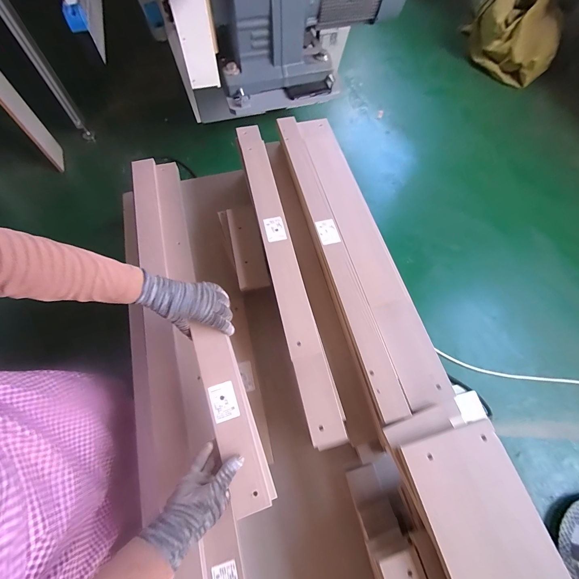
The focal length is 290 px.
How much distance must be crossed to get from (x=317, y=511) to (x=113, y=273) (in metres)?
1.207

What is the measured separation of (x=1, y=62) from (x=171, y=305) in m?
2.043

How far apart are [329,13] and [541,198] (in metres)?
1.651

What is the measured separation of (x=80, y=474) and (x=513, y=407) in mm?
1510

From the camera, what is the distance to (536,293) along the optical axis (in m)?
1.587

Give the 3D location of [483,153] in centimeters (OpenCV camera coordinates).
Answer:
(128.1, -90.2, 194.6)

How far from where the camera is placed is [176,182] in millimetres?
898

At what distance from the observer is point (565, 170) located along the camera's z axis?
1834mm

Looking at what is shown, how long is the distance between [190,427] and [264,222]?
0.452 metres

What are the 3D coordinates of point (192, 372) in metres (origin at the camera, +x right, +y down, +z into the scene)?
(-0.205, 0.176, 0.621)

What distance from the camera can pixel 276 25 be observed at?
104.6cm

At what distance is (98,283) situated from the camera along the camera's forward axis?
41.4cm

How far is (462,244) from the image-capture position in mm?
1644

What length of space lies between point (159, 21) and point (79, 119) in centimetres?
81.3

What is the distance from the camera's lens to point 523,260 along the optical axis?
1.693 metres

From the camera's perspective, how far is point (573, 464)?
3.859 ft

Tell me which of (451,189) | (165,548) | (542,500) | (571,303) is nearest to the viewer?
(165,548)

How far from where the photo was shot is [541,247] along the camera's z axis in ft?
5.701

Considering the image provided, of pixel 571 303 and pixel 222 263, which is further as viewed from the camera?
pixel 571 303

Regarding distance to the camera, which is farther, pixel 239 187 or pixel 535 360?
pixel 535 360

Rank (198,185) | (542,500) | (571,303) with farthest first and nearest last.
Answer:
(571,303) → (542,500) → (198,185)

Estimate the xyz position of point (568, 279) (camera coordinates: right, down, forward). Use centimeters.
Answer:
(156.5, -5.6, 165.4)

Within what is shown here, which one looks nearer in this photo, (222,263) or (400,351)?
(400,351)
